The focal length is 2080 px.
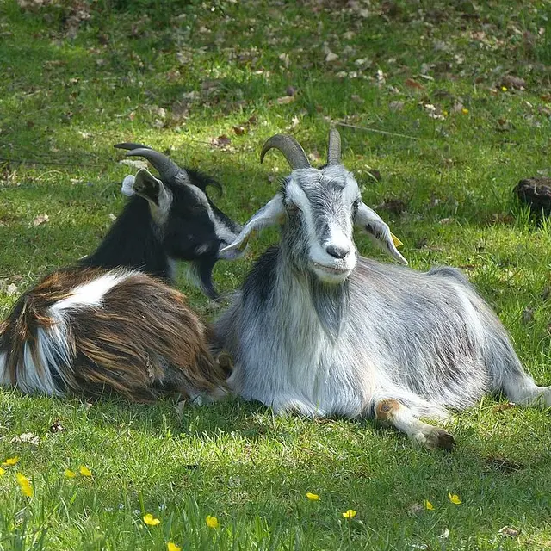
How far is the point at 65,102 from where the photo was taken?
22.8m

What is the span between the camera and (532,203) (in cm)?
1641

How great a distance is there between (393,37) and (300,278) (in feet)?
48.9

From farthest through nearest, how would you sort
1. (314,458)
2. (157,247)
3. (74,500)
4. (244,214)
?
(244,214) > (157,247) > (314,458) > (74,500)

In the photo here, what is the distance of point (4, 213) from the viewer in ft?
57.1

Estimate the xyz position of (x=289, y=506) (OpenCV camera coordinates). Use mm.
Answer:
(59, 967, 8687)

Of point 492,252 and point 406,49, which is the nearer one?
point 492,252

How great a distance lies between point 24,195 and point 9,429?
8411mm

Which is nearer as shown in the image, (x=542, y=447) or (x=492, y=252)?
(x=542, y=447)

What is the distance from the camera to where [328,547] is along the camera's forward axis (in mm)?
7668

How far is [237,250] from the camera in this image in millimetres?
11383

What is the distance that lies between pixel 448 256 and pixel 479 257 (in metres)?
0.27

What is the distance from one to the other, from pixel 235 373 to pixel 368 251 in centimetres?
427

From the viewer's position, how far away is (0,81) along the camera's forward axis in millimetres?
23734

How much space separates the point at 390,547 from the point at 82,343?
378cm

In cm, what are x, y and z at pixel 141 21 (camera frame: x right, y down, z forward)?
(-169, -319, 2614)

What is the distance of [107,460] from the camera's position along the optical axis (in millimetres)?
9383

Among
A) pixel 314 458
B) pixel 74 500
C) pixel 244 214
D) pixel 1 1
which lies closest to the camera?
pixel 74 500

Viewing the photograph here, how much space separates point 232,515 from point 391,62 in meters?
16.5

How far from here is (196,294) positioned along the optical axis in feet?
47.2

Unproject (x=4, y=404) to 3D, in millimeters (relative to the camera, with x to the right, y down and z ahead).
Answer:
(-1380, 656, 10578)

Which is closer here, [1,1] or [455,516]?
[455,516]

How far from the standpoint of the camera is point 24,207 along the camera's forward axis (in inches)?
695
